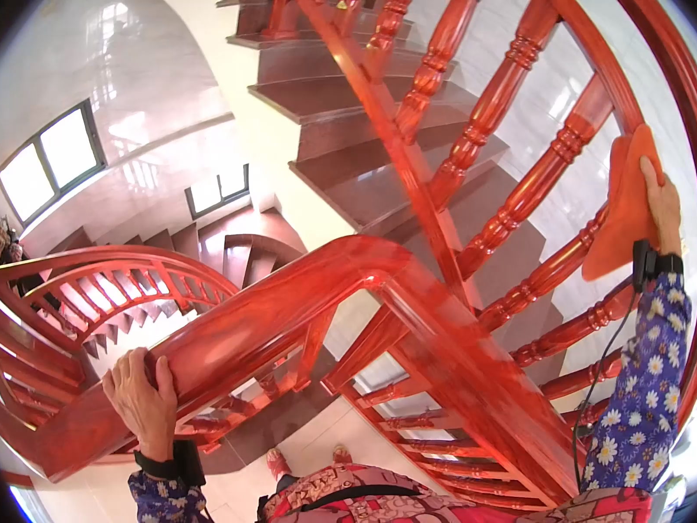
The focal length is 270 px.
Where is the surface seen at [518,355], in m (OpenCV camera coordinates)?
(0.396, 0.219, 0.507)

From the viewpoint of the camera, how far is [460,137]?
425mm

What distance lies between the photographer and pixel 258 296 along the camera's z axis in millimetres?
360

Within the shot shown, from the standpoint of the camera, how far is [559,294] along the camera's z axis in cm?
134.3

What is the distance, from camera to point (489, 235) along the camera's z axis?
1.537 feet

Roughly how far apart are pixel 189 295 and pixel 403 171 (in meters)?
2.617

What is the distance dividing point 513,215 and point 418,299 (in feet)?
0.766

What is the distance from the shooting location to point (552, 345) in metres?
0.434

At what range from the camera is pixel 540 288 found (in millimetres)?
418

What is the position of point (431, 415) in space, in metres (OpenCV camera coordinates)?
(0.219, 0.412, 0.612)

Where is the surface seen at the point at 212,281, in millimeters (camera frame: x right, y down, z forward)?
(-1306, 180, 2331)

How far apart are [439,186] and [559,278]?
0.977 feet

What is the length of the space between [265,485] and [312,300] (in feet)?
3.291

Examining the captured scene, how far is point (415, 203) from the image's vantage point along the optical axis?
0.553 m

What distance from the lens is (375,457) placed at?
100.2 cm

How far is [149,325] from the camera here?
1863 millimetres

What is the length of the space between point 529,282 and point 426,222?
255mm

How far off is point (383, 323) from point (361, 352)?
19.4 cm
